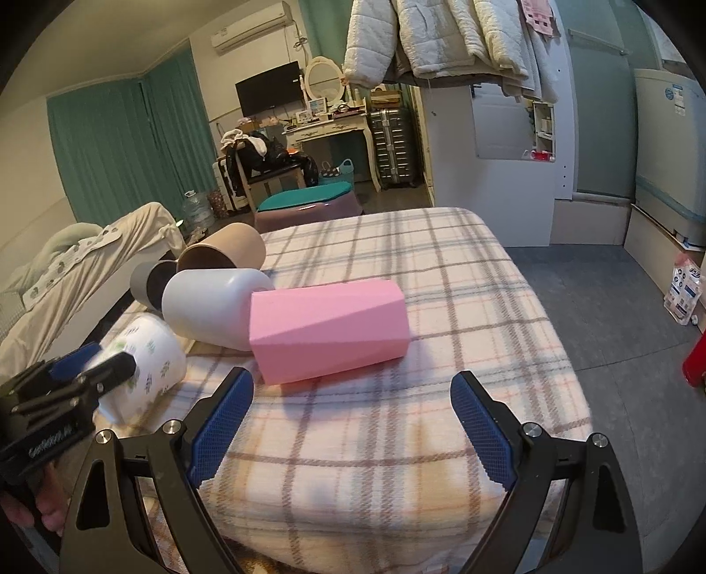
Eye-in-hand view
The point at (330, 134) appears at a camera distance of 201.1cm.
The point at (488, 451) and the point at (586, 327) are 104.6cm apart.
From the lens, the point at (488, 451) is about 7.0cm away.
As the crow flies, the point at (332, 224) to the point at (428, 356) is 29.3cm.
The estimated depth of the point at (184, 179) from the camera is 294.4cm.
The z-distance from the camera to the point at (332, 224) is 41.7cm.
Looking through the camera, the point at (586, 327) is about 72.4cm away.
